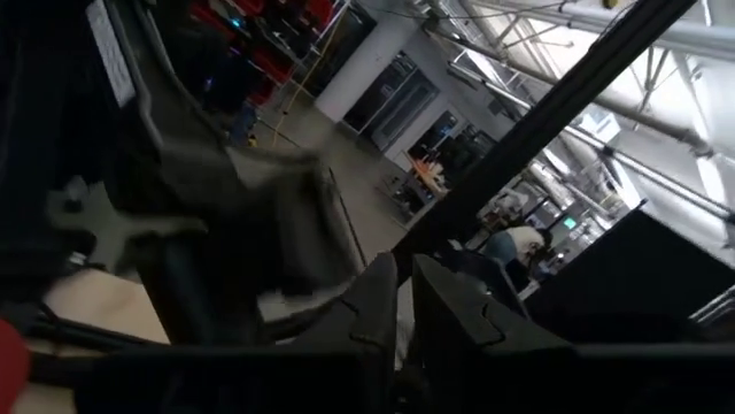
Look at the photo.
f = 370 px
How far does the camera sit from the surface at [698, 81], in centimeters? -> 279.2 centimeters
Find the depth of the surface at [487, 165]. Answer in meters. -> 0.434 meters
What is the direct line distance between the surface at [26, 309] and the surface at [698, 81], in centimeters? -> 389.2 centimeters
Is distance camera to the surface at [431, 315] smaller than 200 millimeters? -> yes
